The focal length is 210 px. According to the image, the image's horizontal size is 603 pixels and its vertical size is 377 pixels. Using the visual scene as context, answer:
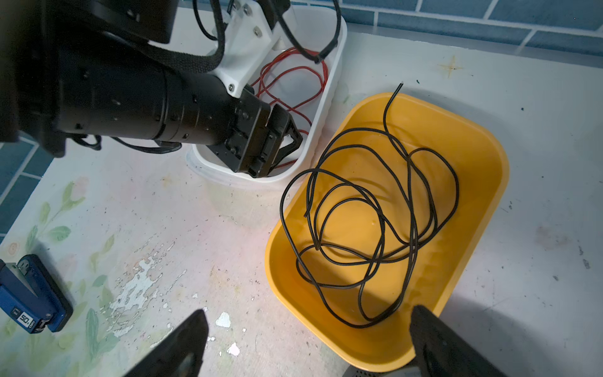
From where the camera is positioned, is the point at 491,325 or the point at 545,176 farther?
the point at 545,176

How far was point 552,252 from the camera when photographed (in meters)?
0.228

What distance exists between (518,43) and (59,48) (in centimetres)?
49.3

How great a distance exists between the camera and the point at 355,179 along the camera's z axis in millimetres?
288

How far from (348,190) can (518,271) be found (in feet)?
0.658

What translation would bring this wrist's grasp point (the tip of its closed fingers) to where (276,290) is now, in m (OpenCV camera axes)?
(-0.029, 0.036, 0.116)

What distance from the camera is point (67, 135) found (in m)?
0.119

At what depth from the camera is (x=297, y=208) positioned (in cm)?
23.9

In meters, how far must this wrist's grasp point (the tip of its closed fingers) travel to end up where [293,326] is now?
0.195

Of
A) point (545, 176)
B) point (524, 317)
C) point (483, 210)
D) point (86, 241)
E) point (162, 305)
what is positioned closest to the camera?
point (483, 210)

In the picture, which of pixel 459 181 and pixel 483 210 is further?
pixel 459 181

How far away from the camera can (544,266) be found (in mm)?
226

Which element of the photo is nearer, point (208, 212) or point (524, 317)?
point (524, 317)

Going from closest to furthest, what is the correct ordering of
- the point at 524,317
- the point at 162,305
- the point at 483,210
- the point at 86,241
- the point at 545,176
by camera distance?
1. the point at 483,210
2. the point at 524,317
3. the point at 545,176
4. the point at 162,305
5. the point at 86,241

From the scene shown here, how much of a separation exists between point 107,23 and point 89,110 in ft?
0.138

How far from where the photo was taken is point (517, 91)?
277 millimetres

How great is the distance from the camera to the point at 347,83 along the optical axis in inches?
13.01

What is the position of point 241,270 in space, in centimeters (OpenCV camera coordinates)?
(-8.9, 9.5, 29.2)

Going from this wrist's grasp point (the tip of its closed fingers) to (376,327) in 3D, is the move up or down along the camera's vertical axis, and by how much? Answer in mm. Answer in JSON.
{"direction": "down", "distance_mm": 85}

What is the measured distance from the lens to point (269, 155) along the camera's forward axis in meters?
0.205

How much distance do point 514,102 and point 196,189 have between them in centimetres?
46.2

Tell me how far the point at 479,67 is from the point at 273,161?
1.025 ft

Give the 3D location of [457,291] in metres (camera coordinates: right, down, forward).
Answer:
(0.167, 0.098, 0.236)

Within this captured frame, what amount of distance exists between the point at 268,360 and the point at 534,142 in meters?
0.409

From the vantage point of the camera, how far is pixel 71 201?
0.391 m

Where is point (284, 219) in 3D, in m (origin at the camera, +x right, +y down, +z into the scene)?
(-0.024, 0.022, 0.225)

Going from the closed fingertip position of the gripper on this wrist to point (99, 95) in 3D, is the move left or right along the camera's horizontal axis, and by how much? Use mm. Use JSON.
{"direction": "left", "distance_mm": 109}
